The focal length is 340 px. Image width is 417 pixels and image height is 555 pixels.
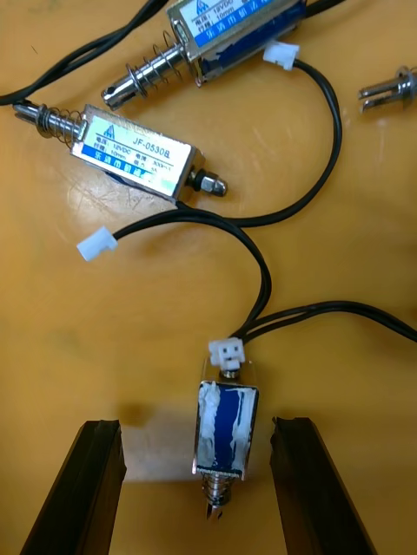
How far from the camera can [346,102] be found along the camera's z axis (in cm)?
8.9

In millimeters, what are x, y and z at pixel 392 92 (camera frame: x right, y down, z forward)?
(45, -42, 80)

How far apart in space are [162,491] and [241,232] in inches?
3.59

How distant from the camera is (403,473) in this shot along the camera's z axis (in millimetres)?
100

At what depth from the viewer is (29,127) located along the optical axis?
0.102 m

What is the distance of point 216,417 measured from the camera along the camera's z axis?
92 millimetres

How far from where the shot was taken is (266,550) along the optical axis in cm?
11.0

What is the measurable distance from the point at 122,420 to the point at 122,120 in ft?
0.299

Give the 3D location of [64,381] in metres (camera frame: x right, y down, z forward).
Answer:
(-0.045, 0.038, 0.113)

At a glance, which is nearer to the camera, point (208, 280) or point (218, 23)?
point (218, 23)

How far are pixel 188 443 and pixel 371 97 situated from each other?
111mm

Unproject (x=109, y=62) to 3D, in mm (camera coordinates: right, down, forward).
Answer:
(-26, -59, 96)

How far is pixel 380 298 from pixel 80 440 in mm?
90

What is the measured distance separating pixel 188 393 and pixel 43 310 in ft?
0.176

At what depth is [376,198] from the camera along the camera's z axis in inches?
3.57

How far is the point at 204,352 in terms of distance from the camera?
4.10 inches

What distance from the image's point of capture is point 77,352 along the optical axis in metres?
0.111

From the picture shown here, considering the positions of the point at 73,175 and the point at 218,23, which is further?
the point at 73,175

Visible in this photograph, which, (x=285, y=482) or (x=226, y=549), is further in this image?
(x=226, y=549)

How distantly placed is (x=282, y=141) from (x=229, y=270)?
3.8cm

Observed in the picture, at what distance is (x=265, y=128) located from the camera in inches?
3.65
